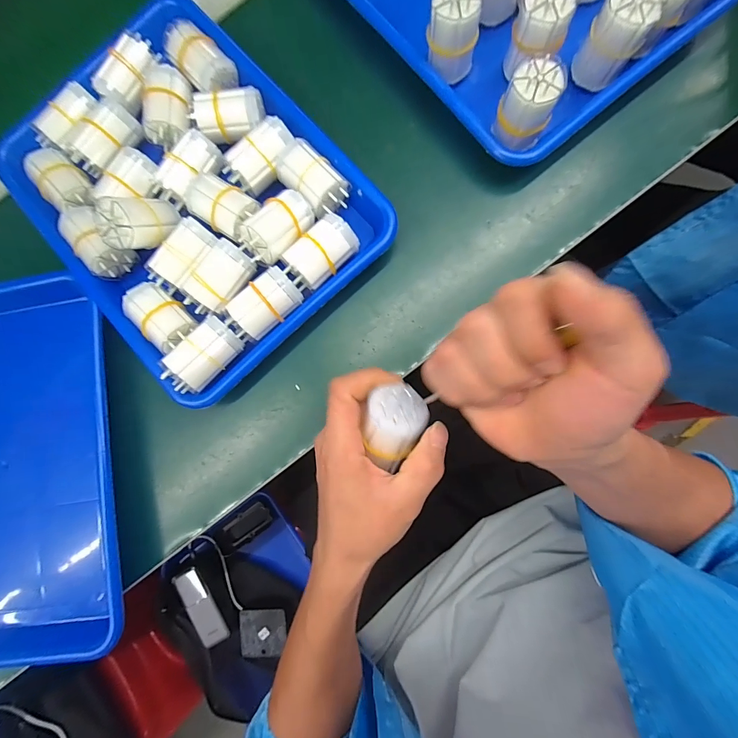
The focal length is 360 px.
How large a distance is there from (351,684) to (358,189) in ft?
1.376

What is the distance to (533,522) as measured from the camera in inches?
15.07

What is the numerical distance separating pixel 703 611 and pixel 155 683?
81.2cm

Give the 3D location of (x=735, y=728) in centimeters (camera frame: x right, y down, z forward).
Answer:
(16.6, 16.4, 17.0)

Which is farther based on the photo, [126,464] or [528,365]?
[126,464]

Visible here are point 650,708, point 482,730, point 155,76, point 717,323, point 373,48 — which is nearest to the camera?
point 650,708

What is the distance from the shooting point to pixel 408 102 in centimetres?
33.8

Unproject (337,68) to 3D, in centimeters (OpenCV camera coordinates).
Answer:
(-3.1, -28.9, 35.0)

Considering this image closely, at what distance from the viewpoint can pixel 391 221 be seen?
11.97 inches

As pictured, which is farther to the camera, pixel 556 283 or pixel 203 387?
pixel 203 387

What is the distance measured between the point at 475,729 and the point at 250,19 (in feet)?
2.141

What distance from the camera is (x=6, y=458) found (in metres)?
0.428

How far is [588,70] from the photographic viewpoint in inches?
12.14

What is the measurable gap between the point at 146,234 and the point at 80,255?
0.244 ft

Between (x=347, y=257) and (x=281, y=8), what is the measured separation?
284 mm

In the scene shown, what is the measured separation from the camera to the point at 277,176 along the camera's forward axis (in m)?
0.316

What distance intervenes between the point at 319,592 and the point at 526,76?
1.310ft

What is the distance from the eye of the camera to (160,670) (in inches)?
25.17

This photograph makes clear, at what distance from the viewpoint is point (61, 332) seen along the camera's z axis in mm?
502

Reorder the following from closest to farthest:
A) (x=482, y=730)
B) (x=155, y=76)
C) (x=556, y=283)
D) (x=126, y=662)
(x=556, y=283) → (x=482, y=730) → (x=155, y=76) → (x=126, y=662)

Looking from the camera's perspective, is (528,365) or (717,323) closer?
(528,365)

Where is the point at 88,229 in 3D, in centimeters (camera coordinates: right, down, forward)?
(-24.5, -12.1, 30.9)

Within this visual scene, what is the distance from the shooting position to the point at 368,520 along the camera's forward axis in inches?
9.00
